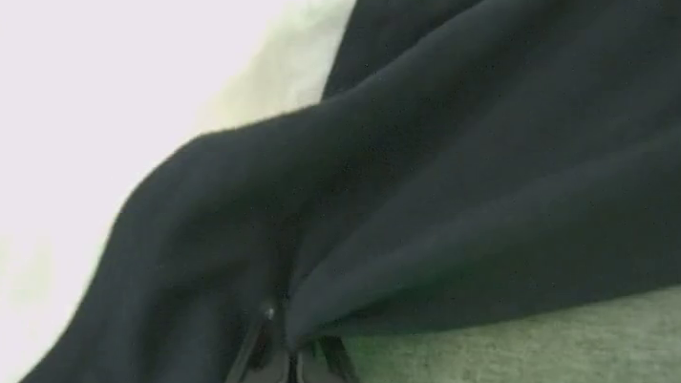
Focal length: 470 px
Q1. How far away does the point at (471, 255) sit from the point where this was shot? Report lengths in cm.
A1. 10.0 centimetres

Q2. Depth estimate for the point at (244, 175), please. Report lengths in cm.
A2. 10.1 centimetres

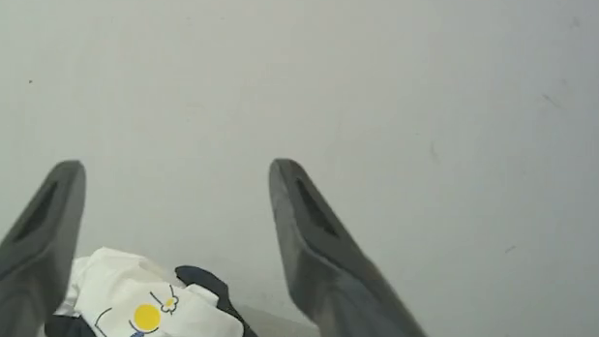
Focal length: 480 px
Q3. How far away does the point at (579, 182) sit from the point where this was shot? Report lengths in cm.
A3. 65.3 centimetres

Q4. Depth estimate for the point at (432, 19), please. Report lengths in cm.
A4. 62.3 centimetres

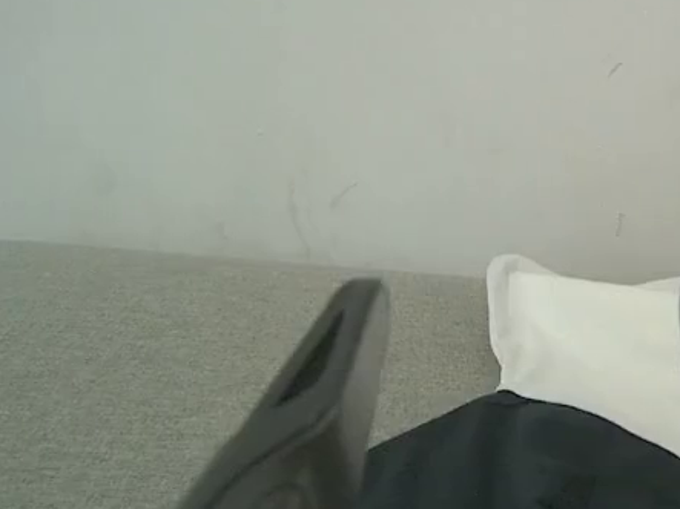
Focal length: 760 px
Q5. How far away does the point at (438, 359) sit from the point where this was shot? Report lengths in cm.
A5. 38.2 centimetres

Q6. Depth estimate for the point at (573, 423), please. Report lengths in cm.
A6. 29.9 centimetres

